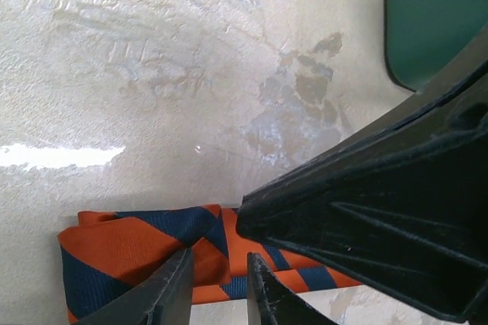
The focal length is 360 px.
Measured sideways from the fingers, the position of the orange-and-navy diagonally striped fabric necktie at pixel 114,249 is 3.8 centimeters to the left.
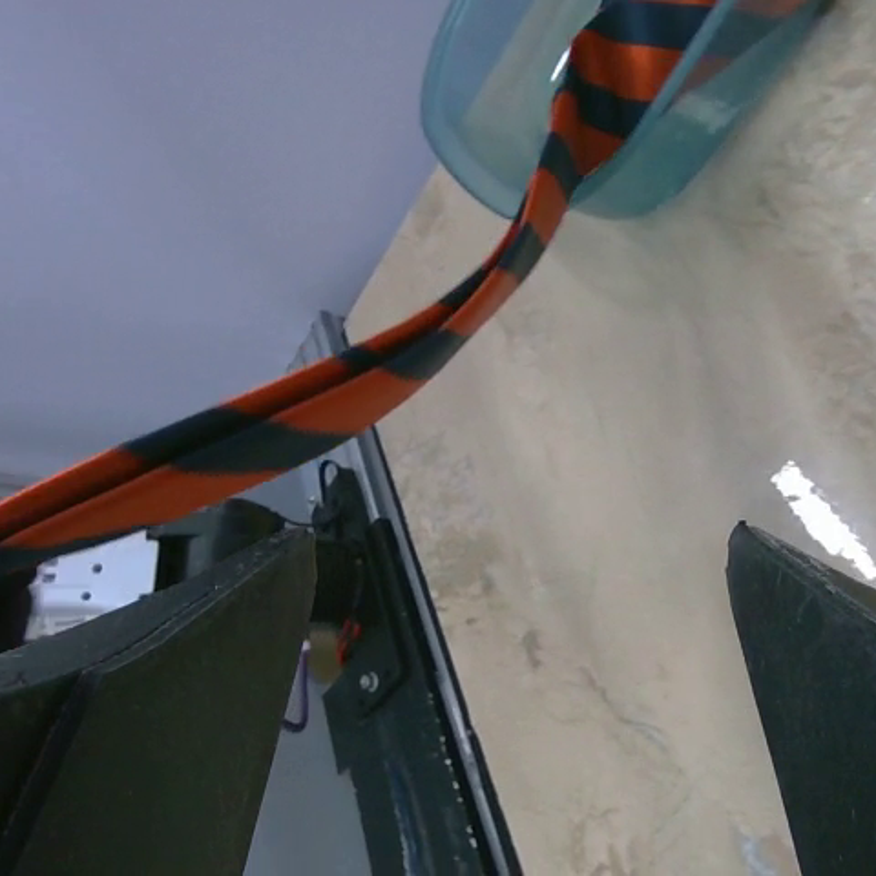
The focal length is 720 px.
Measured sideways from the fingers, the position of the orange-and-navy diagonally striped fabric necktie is 4.4 centimeters to the right.
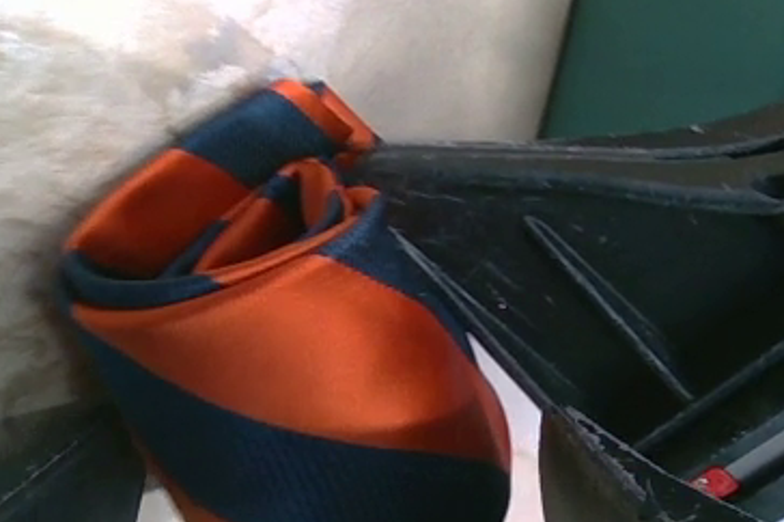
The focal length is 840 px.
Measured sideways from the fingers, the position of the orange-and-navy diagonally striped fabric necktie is 0.6 centimeters to the left.
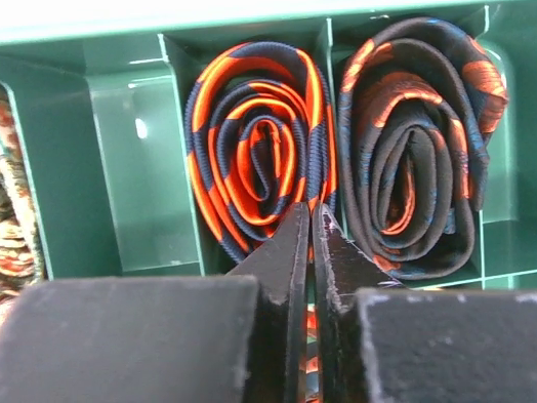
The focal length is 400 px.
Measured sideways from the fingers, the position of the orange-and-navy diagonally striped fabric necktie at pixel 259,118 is 2.2 centimeters to the left.
